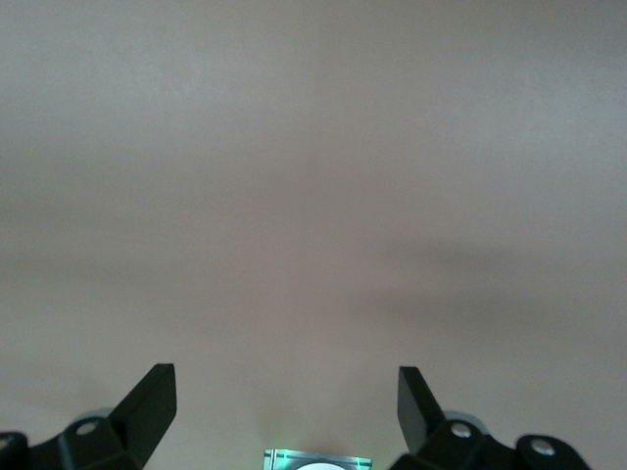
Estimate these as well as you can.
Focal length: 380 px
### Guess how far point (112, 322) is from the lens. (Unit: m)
0.621 m or so.

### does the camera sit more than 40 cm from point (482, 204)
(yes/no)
Yes.

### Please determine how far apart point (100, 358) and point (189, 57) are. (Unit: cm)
Somewhere around 50.8 cm.

